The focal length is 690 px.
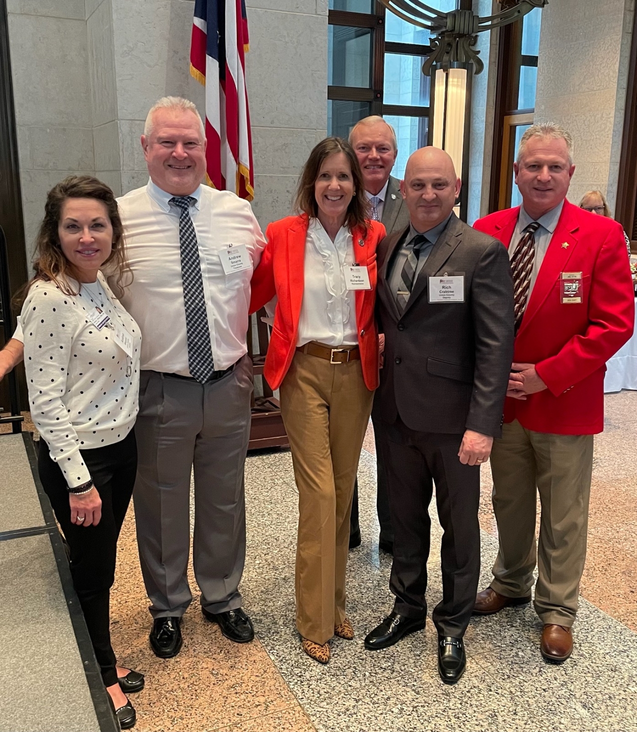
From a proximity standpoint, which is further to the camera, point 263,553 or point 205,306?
point 263,553

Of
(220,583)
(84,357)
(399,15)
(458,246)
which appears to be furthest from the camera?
(399,15)

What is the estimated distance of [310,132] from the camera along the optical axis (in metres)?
4.58

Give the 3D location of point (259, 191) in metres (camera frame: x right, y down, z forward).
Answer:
(-0.39, -1.14, 4.52)

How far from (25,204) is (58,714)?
422 centimetres

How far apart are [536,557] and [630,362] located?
4263 millimetres

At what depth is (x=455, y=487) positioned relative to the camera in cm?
226

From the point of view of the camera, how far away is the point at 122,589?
9.35 feet

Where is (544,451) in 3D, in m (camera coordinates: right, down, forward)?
(0.81, 0.31, 2.46)

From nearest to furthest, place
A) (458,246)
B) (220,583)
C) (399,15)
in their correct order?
(458,246), (220,583), (399,15)

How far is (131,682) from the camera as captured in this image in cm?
223

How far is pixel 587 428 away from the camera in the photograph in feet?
7.79

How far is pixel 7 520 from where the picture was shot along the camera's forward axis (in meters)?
2.23

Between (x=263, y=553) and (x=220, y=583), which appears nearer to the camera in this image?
(x=220, y=583)

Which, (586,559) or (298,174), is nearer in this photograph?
(586,559)

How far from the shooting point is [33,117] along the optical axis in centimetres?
482

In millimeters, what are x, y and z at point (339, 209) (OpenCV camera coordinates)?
(68, -514, 2254)

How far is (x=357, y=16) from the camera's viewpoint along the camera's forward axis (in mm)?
8484

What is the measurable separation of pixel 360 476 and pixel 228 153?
2.07m

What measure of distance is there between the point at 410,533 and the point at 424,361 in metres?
0.67

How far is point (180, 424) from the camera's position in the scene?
228 cm

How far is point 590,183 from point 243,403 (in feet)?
20.8

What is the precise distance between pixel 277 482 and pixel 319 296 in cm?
200
